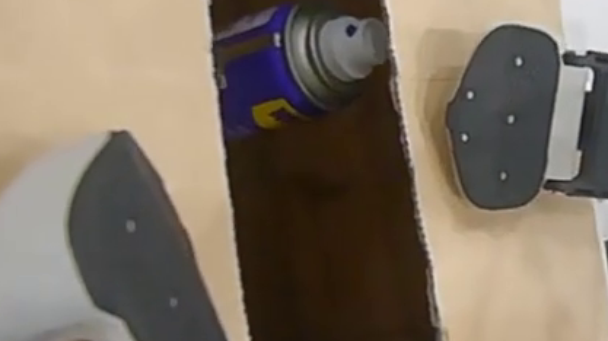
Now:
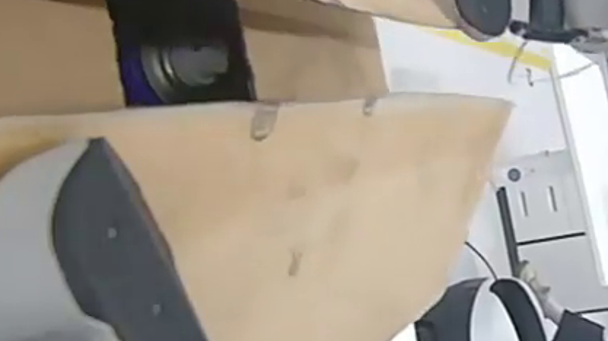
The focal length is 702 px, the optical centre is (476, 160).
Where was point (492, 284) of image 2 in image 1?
out of view
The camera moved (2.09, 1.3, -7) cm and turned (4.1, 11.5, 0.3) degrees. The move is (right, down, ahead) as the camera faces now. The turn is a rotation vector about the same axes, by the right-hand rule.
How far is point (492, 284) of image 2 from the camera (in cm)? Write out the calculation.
Match in image 1: out of view, so can't triangulate
Depth by eye ≈ 209.6 cm
